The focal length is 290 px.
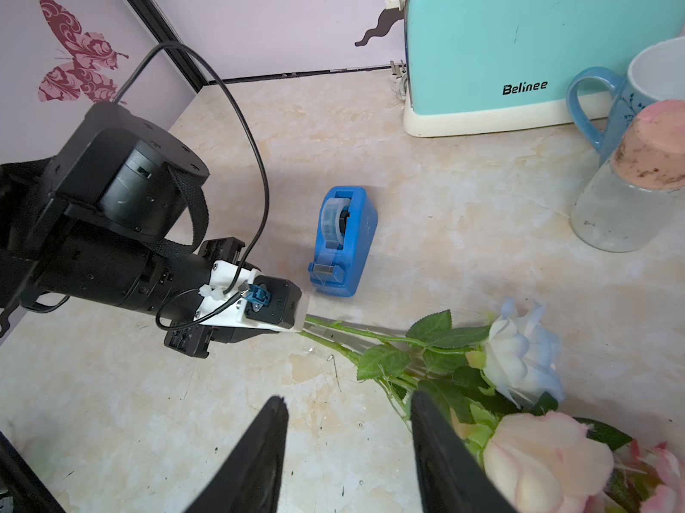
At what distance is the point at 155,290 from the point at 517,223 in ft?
1.160

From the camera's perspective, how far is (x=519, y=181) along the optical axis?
0.333 m

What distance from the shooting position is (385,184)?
39.8 cm

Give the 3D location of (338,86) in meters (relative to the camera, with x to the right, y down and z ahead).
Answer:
(-0.006, -0.311, 0.552)

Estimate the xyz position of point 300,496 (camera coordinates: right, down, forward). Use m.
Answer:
(-0.037, 0.198, 0.263)

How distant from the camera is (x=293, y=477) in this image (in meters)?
0.272

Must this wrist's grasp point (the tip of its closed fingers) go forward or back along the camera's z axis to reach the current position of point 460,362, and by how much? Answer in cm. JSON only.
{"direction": "forward", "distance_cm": 11.7}

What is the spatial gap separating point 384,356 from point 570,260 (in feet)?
0.675

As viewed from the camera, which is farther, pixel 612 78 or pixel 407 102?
pixel 407 102

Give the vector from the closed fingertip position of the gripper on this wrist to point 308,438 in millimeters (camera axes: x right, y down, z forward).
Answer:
(-35, 115, 185)

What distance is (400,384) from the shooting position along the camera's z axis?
234 mm

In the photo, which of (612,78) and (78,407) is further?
(78,407)

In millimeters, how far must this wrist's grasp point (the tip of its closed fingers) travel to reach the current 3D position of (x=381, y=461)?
199

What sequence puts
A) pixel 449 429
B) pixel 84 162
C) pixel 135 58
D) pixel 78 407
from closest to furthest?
1. pixel 449 429
2. pixel 84 162
3. pixel 78 407
4. pixel 135 58

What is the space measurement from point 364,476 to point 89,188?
0.287 metres

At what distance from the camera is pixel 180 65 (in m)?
0.715

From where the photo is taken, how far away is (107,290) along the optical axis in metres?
0.211

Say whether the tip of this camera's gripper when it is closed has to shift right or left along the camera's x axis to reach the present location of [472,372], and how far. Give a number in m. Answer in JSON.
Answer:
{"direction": "right", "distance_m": 0.088}

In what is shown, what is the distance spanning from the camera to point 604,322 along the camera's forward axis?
9.67 inches

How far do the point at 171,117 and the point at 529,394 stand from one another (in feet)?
2.920

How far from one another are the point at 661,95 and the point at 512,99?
4.81 inches

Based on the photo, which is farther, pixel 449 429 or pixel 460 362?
pixel 460 362

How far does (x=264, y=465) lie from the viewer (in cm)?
7.6

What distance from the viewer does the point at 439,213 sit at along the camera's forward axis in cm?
34.8

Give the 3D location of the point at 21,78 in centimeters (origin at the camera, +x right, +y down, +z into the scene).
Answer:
(-57.0, -29.6, 51.1)

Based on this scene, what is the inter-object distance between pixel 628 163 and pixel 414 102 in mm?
235

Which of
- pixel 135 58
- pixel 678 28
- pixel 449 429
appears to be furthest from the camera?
pixel 135 58
